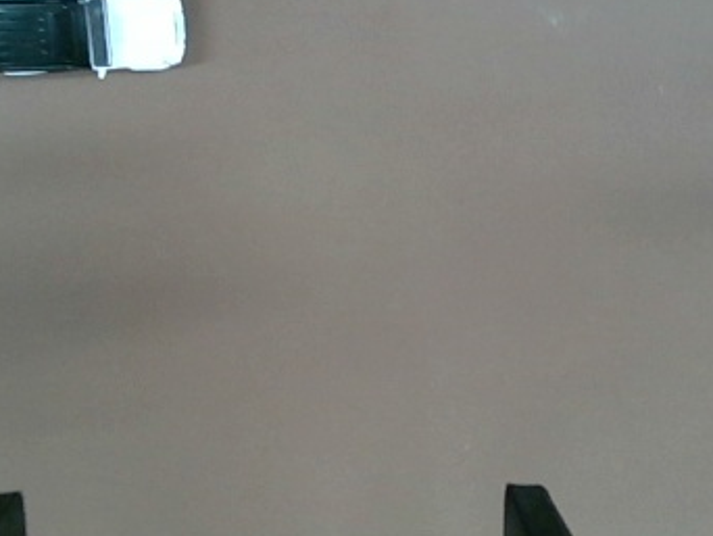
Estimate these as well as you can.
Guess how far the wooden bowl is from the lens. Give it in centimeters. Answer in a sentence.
I can't see the wooden bowl here.
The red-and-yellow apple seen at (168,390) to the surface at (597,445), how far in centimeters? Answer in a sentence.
I'd need a view that shows the red-and-yellow apple, and this one doesn't.
